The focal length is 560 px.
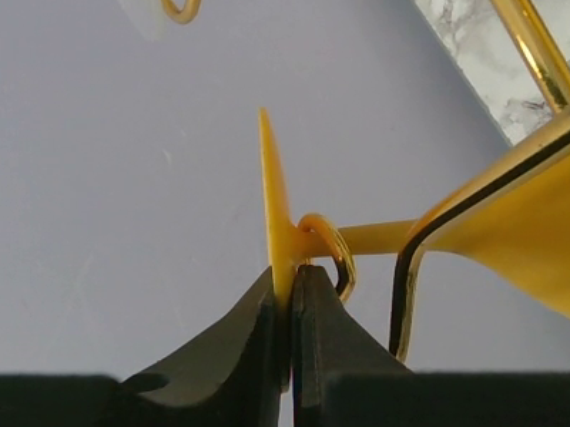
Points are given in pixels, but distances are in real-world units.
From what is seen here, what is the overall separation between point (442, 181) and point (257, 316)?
0.417 metres

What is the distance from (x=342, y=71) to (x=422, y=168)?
11.6 cm

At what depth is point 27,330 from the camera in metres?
0.408

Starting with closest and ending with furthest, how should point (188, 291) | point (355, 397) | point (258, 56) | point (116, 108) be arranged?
point (355, 397), point (188, 291), point (116, 108), point (258, 56)

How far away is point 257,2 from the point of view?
0.524 m

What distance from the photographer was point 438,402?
0.032 metres

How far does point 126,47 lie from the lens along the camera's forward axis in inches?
19.27

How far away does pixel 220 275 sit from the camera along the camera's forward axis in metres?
0.439

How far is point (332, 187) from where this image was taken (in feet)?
1.559

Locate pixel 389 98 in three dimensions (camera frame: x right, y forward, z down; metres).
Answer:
(0.097, 0.510, -0.106)

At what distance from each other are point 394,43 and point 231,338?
487mm

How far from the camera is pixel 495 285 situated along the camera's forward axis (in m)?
0.469

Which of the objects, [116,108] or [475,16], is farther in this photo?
[116,108]

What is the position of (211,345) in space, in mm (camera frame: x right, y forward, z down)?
(-12, 90, 21)

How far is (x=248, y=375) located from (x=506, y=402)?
0.169 feet

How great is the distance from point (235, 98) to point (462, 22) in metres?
0.202

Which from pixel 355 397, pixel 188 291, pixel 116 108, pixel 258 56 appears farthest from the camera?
pixel 258 56

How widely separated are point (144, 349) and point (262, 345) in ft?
1.134

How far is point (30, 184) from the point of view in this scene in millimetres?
441

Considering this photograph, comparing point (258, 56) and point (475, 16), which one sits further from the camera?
point (258, 56)

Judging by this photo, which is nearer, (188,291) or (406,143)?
(188,291)

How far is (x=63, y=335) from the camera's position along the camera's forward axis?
41.0 cm

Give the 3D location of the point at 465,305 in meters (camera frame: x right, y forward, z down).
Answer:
(0.151, 0.460, 0.077)
